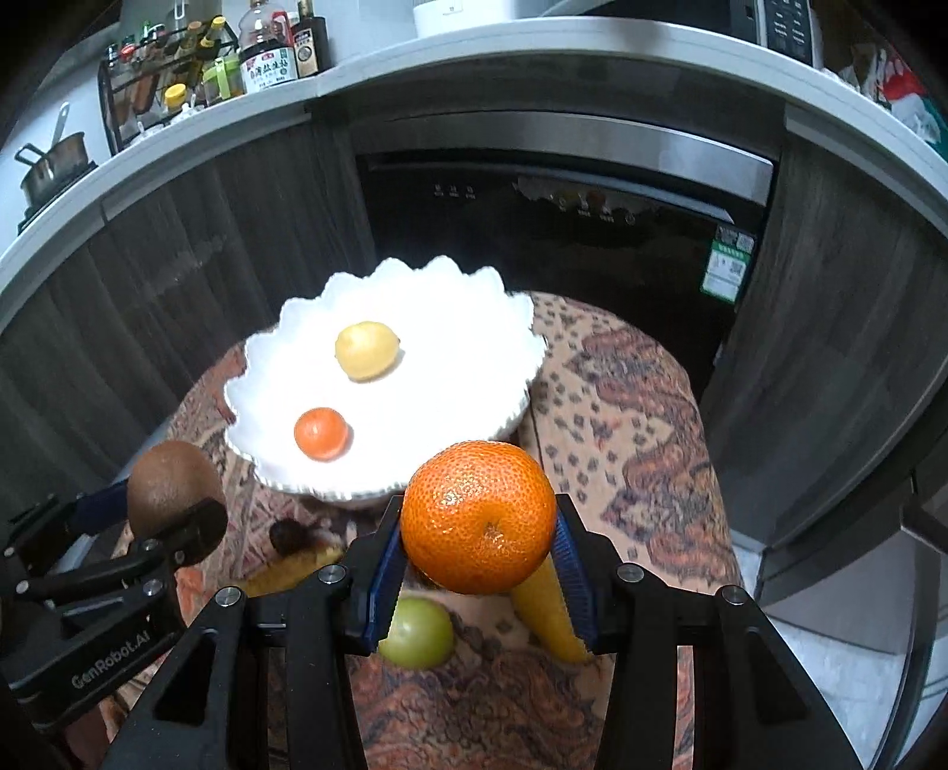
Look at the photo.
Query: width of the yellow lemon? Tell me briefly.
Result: Edge to edge, the yellow lemon spans 6.1 centimetres.
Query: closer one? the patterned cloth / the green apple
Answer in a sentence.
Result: From the camera's viewpoint, the closer of the patterned cloth and the green apple is the green apple.
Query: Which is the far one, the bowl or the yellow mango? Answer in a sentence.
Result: In terms of distance to the camera, between the bowl and the yellow mango the larger belongs to the bowl.
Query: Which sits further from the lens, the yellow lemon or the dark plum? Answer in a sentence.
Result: Looking at the dark plum and the yellow lemon, the one further back is the yellow lemon.
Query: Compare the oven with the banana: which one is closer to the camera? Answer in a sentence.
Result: Checking the oven against the banana, the one with less depth is the banana.
